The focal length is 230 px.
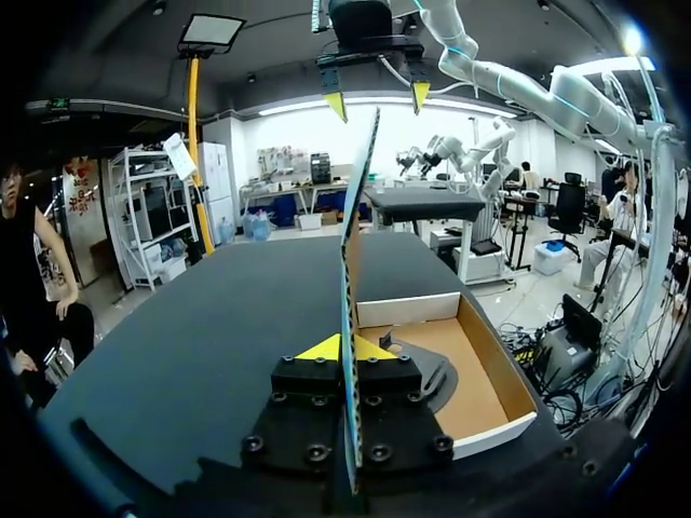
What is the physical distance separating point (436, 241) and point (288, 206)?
3.135 m

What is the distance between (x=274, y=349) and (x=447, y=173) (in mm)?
4373

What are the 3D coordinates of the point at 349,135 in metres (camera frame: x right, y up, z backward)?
(0.042, 2.485, -4.353)

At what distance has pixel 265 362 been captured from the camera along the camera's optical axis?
0.770 feet

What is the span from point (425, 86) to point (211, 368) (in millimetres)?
409

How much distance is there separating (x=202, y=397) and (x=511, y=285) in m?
2.215

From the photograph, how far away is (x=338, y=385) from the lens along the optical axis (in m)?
0.070

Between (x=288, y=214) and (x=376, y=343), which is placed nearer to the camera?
(x=376, y=343)

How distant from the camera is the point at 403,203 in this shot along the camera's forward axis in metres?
1.295

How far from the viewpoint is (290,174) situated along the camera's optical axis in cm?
458.7

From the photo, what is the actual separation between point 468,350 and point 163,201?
3.573m

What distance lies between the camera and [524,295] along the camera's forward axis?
148.7 centimetres

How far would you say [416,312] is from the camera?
27.4 centimetres

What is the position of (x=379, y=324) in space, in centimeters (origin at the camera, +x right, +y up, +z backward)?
(4.1, -9.2, -28.2)

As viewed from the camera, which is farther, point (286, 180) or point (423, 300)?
point (286, 180)

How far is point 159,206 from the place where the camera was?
2.288 m

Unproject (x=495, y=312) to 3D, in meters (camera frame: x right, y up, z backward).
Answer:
(1.082, -0.434, -1.377)

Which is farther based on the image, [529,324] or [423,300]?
[529,324]

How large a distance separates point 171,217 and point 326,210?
113.40 inches

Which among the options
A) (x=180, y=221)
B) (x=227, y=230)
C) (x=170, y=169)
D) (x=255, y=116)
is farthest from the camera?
(x=255, y=116)

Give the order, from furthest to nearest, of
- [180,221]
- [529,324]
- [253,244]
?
[180,221]
[529,324]
[253,244]

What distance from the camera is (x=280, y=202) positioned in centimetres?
431.3

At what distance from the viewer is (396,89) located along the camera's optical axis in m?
3.737
